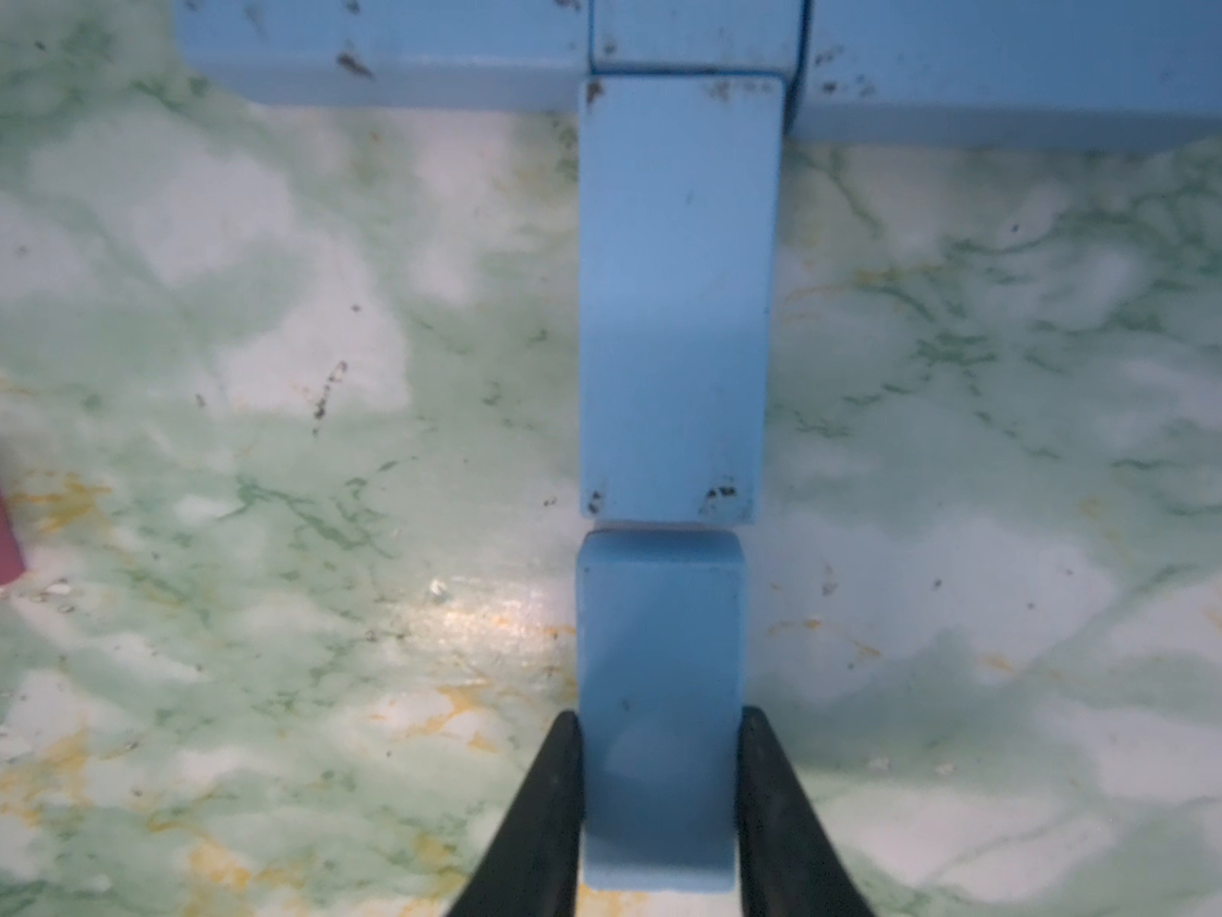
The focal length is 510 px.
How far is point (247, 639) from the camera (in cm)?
10.8
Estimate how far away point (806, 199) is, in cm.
8.7
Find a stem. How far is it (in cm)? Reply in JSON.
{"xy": [672, 295], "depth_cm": 7.5}
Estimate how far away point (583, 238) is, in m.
0.074
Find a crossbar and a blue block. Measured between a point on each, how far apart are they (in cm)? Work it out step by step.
Crossbar: pixel (385, 47), depth ≈ 7.5 cm
Blue block: pixel (661, 628), depth ≈ 8.1 cm
Gap in the image plane ≈ 9.1 cm
Depth gap = 8.1 - 7.5 = 0.6 cm
Total distance = √(gap in the image plane² + depth gap²) = √(9.1² + 0.6²) = 9.1 cm
